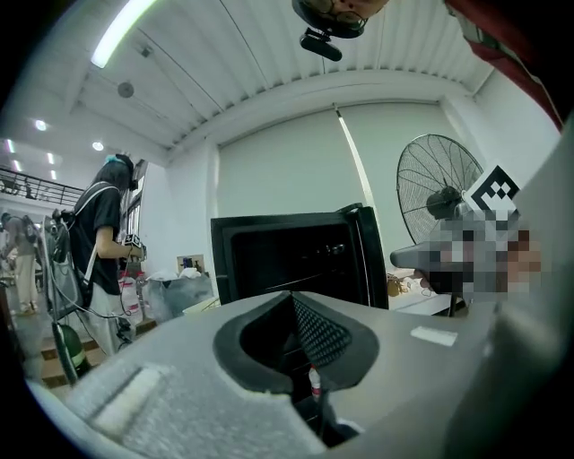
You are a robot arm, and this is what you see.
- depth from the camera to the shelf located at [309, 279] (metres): 0.38
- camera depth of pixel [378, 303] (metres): 0.30
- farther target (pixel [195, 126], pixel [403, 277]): pixel [195, 126]
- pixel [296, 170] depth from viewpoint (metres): 1.40
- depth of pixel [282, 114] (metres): 1.44
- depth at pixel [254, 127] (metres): 1.59
